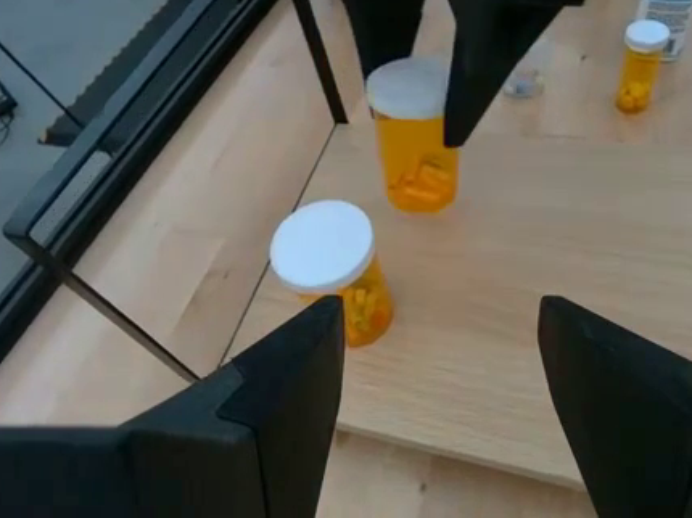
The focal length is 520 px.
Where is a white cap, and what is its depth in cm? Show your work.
Location: (321, 245)
Opposite edges: (271, 247), (374, 247)
Span in pixels = 374 - 271 = 103 px
True span ≈ 4.5 cm
Distance = focal length · true span / span in pixels = 520 · 4.5 / 103 = 22.7 cm
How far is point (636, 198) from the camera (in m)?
0.285
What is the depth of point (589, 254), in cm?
27.0
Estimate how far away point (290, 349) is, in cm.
7.9
